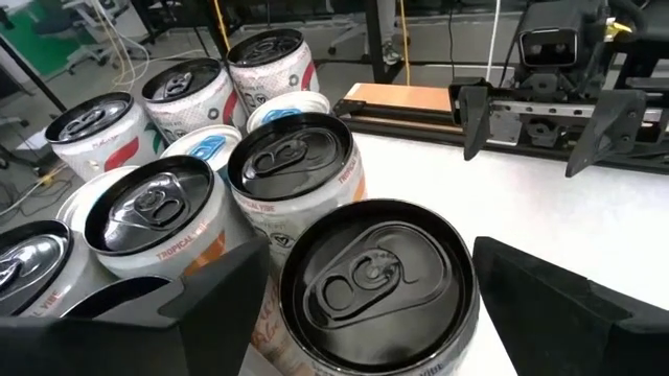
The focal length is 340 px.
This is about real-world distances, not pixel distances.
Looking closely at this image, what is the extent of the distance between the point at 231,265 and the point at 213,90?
6.47 inches

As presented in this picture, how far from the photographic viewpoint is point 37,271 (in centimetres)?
12.5

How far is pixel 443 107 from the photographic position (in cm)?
64.4

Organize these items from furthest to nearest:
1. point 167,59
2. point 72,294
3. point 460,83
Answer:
point 167,59
point 460,83
point 72,294

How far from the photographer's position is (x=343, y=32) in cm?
300.4

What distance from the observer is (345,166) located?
131 mm

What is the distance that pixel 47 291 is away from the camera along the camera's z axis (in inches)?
4.63

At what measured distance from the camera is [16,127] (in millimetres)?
3076

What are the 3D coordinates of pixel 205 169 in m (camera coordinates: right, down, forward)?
(-0.057, -0.010, 0.147)

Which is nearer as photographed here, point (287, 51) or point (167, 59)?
point (287, 51)

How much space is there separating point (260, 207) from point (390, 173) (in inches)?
17.69

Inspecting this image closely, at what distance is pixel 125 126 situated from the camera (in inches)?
8.06

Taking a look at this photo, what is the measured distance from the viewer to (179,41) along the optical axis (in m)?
3.828

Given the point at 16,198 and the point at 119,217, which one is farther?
the point at 16,198

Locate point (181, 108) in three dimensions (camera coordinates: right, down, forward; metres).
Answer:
(-0.096, -0.052, 0.208)

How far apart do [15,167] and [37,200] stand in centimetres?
61.8

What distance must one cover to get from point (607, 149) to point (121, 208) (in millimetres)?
352
